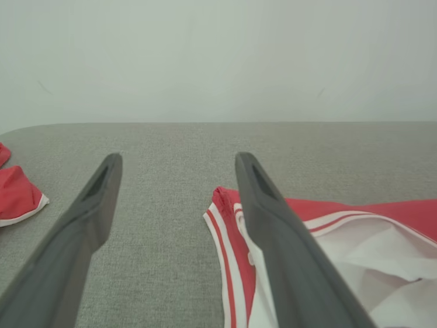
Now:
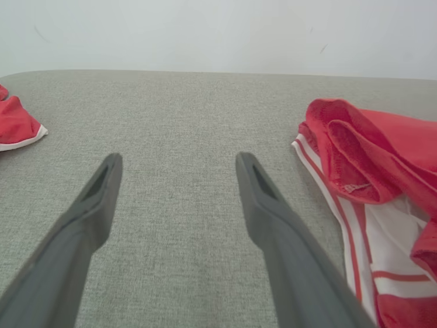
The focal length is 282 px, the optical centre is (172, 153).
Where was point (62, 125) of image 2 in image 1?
[63, 192]
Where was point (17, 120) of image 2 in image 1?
[18, 193]
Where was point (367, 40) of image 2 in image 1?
[363, 82]
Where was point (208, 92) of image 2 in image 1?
[210, 148]
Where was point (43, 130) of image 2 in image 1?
[44, 199]
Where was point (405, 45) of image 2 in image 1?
[401, 85]
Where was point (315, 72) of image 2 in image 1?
[314, 115]
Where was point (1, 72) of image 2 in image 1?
[5, 124]
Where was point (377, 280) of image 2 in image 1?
out of view
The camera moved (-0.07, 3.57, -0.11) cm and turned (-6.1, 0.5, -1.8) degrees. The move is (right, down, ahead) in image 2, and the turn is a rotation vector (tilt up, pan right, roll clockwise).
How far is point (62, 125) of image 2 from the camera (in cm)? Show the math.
Match in image 1: (63, 192)
Lens distortion: small
Corrected for the turn = (63, 192) rotated by (6.1, -0.5, 1.8) degrees = (60, 158)
Shift in y = 158 - 125 = 33 px
Pixels from centre = 158 - 153 = 5 px
Depth = (focal length * move down - pixels from centre * move ahead) / shift = (282 * 3.57 - 5 * (-0.11)) / 33 = (1006.74 - (-0.55)) / 33 = 1007.29 / 33 = 30.5 cm
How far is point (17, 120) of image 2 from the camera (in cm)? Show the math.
Match in image 1: (18, 193)
Lens distortion: small
Corrected for the turn = (18, 193) rotated by (6.1, -0.5, 1.8) degrees = (15, 158)
Shift in y = 158 - 120 = 38 px
Pixels from centre = 158 - 153 = 5 px
Depth = (focal length * move down - pixels from centre * move ahead) / shift = (282 * 3.57 - 5 * (-0.11)) / 38 = (1006.74 - (-0.55)) / 38 = 1007.29 / 38 = 26.5 cm
